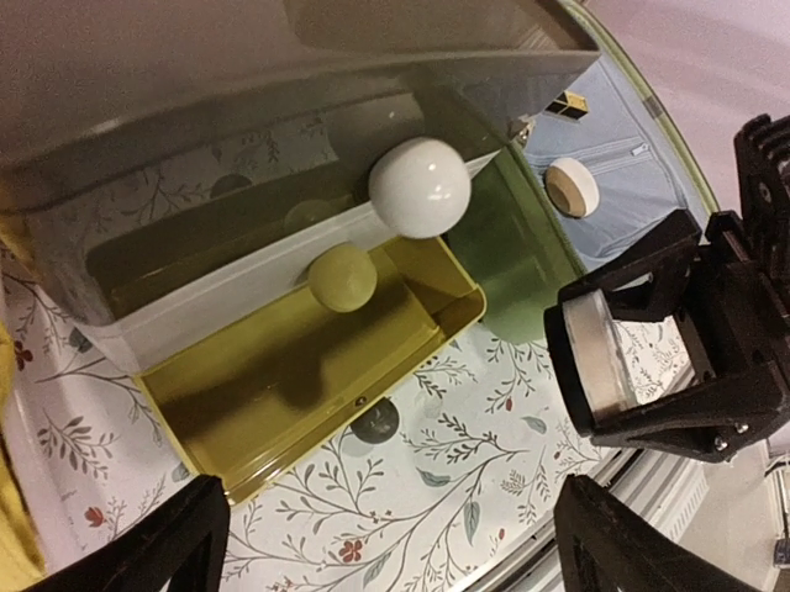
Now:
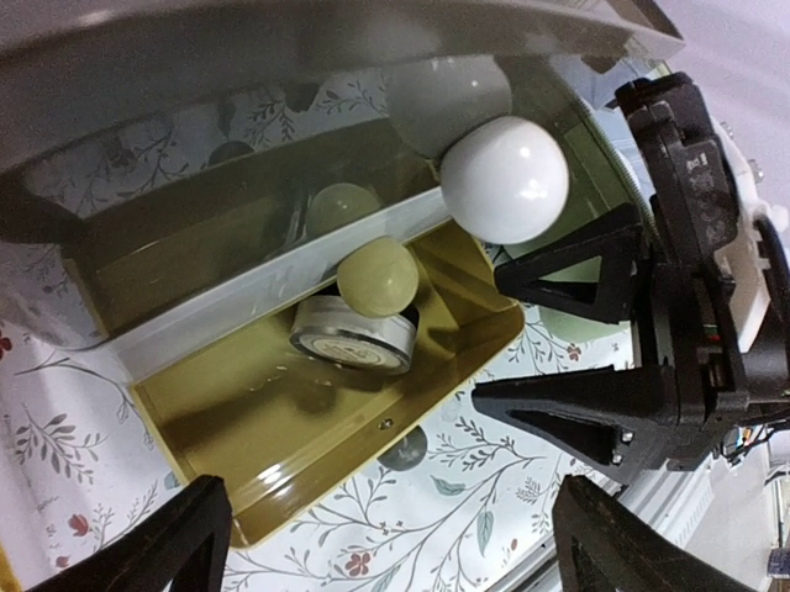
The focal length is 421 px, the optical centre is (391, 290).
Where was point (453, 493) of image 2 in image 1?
[439, 485]
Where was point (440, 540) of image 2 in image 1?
[428, 529]
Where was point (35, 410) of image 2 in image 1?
[54, 413]
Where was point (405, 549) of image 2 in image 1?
[395, 537]
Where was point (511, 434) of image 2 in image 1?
[493, 429]
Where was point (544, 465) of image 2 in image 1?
[528, 458]
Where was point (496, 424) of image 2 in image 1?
[478, 420]
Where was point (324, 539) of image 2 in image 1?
[318, 527]
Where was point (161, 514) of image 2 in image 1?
on the gripper
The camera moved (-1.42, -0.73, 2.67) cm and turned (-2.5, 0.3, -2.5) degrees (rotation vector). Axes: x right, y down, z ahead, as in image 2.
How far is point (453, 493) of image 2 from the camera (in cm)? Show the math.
Same point in image 1: (439, 485)
Lens distortion: too large to triangulate
Depth ~ 25.1 cm
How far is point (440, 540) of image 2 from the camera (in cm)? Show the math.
Same point in image 1: (428, 529)
Lens distortion: too large to triangulate
Depth ~ 23.7 cm
